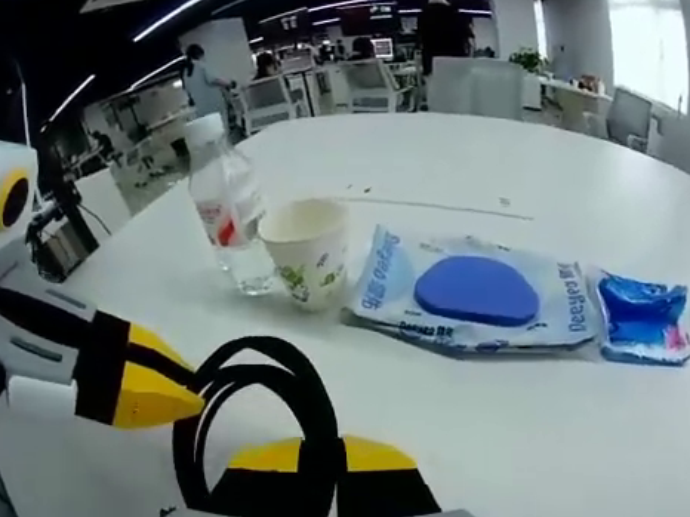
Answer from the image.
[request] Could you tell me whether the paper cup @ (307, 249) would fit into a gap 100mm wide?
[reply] yep
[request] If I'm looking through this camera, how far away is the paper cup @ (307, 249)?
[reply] 227mm
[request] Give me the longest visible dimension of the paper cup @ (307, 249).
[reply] 93mm
